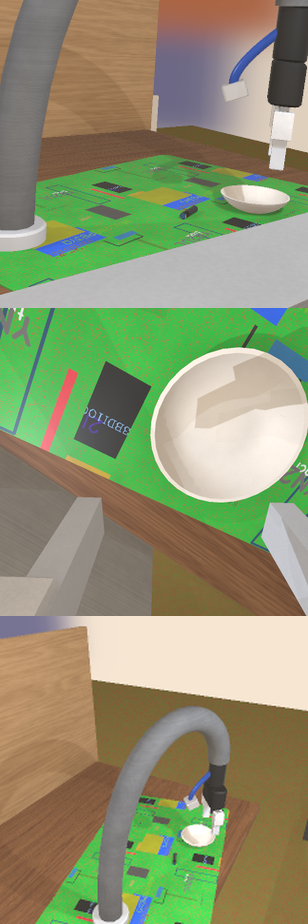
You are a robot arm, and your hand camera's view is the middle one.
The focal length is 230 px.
Operator: what is distance of the bowl at (229, 425) to the camera
(Unit: centimetres)
Robot: 17.2 centimetres
Operator: What distance separates pixel (173, 439) from the camera, in centimetres?
Robot: 17.2 centimetres
Operator: Does the camera see pixel (109, 350) from a shorter distance than pixel (197, 510)?
Robot: yes
Operator: What is the depth value of pixel (75, 454), in centimetres?
Robot: 18.7 centimetres
Operator: How far back from the lens is pixel (147, 413), in centimetres?
Robot: 17.4 centimetres
Operator: Roughly how far is pixel (173, 439) from the bowl at (229, 425) in the actual scene, in centimetres?
Robot: 4.5 centimetres
Operator: Any idea how far pixel (113, 348) is from pixel (6, 320), in centimetres?
Robot: 7.2 centimetres
